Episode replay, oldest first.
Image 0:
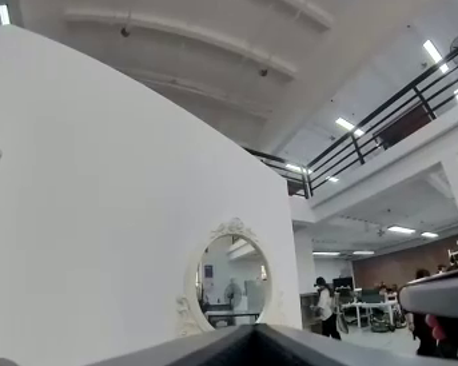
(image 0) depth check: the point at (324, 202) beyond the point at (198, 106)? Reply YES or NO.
NO

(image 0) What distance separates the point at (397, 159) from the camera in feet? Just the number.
7.6

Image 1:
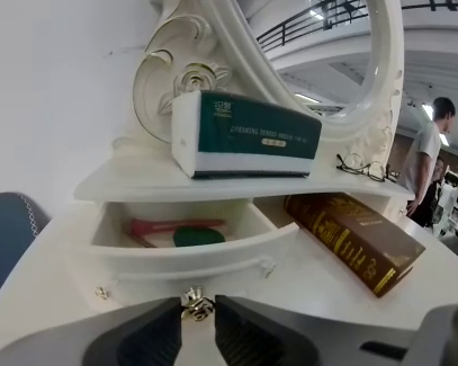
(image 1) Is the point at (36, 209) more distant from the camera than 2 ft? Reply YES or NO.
NO

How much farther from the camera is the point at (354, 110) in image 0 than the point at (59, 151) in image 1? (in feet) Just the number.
15.1

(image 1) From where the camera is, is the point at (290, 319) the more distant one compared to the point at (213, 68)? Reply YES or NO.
NO

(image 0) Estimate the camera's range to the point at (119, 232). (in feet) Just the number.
3.1

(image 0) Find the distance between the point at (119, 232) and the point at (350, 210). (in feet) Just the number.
12.5

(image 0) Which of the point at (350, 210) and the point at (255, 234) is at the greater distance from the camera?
point at (350, 210)

